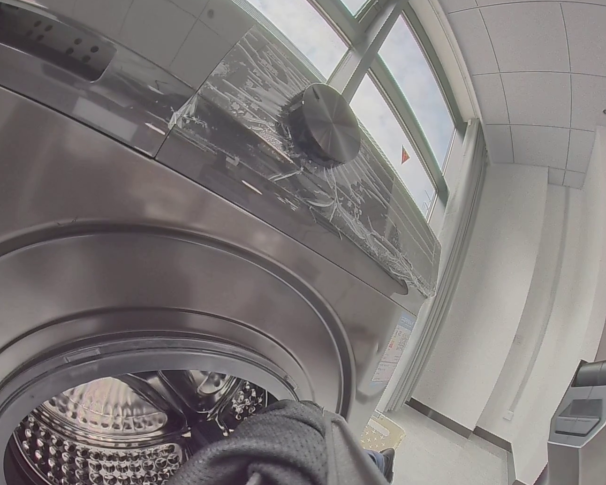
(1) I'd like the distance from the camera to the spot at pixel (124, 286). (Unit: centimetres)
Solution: About 11.9 cm.
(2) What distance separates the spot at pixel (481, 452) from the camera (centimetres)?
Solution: About 118.5 cm.
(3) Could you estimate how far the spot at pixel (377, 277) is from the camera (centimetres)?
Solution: About 24.5 cm.
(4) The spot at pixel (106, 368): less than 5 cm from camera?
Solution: No.
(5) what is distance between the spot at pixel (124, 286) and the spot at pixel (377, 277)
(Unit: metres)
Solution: About 0.220 m.
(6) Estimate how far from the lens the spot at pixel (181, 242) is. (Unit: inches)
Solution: About 5.3 in.
